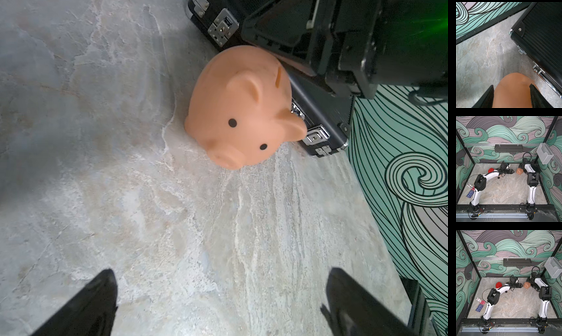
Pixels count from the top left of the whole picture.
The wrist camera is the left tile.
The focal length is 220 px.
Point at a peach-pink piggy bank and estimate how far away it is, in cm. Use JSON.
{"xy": [238, 110], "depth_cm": 18.9}
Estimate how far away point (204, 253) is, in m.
0.234
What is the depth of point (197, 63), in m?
0.292
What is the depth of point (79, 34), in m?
0.216
